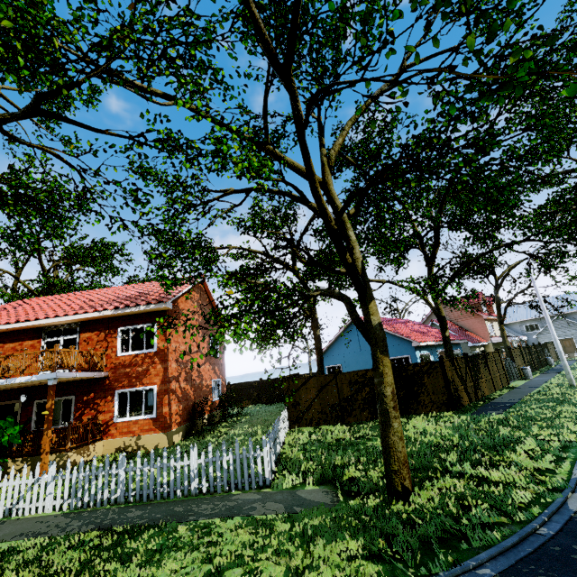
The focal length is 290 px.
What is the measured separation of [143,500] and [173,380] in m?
7.10

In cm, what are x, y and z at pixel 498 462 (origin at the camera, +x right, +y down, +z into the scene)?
(530, 439, 730)

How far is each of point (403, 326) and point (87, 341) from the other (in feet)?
79.5

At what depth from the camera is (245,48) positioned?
7465 millimetres

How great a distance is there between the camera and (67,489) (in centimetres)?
782

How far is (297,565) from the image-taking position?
448 cm

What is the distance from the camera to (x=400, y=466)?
617 centimetres

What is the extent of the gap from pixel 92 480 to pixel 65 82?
11337 mm

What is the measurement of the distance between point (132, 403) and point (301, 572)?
23.4 m

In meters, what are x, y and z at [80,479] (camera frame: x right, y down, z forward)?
(-5.67, 5.20, 7.87)

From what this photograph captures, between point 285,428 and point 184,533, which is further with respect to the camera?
point 285,428

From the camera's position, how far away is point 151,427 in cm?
1320

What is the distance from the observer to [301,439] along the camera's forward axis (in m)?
11.1

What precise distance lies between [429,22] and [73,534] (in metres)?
10.9

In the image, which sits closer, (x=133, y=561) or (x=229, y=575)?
(x=229, y=575)

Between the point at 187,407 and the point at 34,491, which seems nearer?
the point at 34,491

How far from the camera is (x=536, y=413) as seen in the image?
38.0 feet

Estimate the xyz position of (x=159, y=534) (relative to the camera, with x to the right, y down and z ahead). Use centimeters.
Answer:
(-259, 491, 577)

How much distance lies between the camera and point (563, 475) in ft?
21.2

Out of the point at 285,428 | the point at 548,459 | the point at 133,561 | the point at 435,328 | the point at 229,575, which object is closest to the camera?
the point at 229,575

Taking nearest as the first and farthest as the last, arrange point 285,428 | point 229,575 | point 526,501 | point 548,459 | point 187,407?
point 229,575
point 526,501
point 548,459
point 285,428
point 187,407

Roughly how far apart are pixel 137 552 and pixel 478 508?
6161 mm

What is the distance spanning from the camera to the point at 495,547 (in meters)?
4.32
